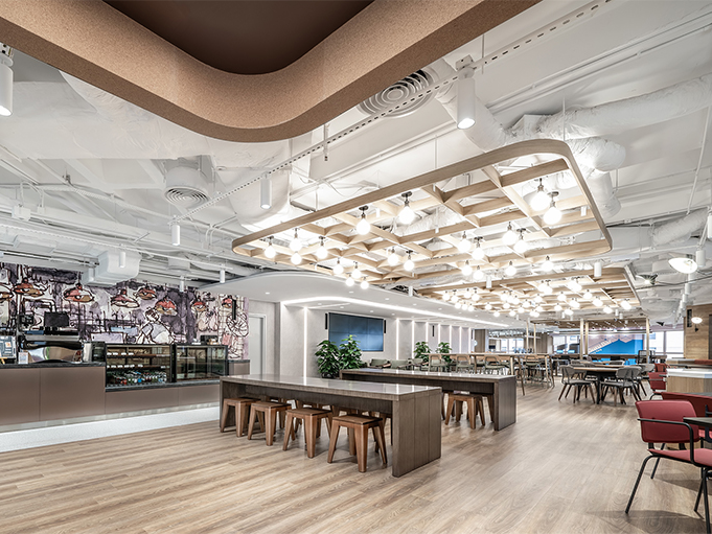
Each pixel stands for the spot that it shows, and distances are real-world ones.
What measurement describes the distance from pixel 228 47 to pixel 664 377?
10.7m

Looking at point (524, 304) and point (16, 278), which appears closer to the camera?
point (16, 278)

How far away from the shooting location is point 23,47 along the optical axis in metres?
1.71

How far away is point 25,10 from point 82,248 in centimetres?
716

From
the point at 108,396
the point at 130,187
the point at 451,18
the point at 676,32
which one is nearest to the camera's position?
the point at 451,18

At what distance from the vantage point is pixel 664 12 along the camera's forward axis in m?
2.80

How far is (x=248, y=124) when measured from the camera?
7.69ft

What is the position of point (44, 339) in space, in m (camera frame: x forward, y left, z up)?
(7.11, 5.39, -1.25)

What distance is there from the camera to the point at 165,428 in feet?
22.0

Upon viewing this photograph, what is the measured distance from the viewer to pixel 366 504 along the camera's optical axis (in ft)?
12.6

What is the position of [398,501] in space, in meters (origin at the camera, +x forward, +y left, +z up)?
(3.96, -0.35, -2.05)

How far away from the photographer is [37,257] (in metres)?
8.37

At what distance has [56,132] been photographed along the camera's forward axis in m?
3.08

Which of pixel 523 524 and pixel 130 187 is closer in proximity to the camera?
pixel 523 524

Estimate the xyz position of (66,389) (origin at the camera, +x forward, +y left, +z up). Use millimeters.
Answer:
(6838, 4788, -2022)

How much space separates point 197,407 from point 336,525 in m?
6.56

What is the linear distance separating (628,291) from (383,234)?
8887mm

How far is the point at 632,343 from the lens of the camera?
32.4m

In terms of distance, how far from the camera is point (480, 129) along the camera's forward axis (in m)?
3.57

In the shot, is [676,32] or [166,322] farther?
[166,322]

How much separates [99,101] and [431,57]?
77.4 inches

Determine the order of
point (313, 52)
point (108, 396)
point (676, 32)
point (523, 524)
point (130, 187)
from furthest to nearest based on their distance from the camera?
point (108, 396), point (130, 187), point (523, 524), point (676, 32), point (313, 52)

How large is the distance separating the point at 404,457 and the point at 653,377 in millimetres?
7359
